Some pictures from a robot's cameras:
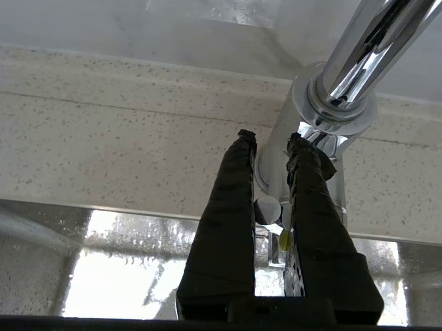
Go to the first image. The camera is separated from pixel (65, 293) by 0.376 m.
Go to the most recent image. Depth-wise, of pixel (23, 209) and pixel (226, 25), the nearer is pixel (226, 25).
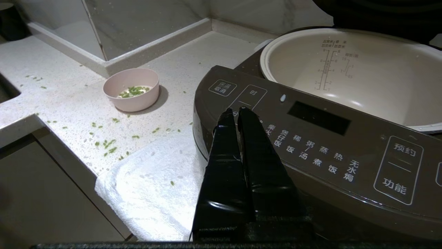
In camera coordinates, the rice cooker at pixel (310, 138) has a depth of 0.151 m.
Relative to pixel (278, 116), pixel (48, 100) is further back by 0.345 m.
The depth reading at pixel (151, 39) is 0.634 m.
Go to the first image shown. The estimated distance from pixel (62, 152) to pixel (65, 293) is 0.229 m.
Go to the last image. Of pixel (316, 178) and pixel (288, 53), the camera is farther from pixel (288, 53).
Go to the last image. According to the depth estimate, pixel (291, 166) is 0.140 m from the camera.
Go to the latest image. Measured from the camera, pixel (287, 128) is 0.159 m away.
